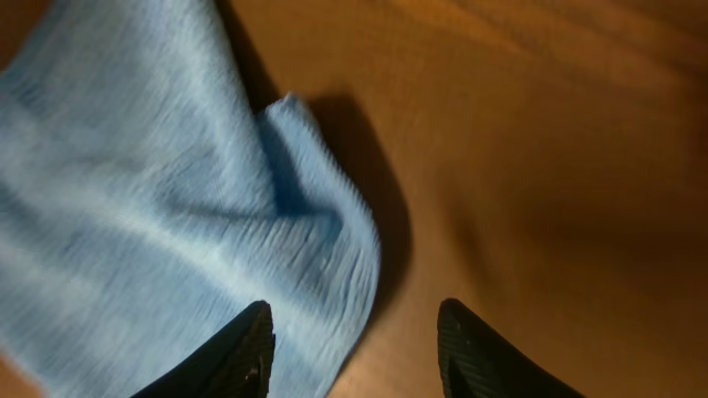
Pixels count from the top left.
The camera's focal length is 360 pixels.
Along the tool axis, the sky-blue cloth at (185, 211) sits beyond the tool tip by 4 in.
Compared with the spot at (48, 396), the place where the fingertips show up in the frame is higher.
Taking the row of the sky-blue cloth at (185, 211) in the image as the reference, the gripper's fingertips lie below it.
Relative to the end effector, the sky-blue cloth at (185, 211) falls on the left.
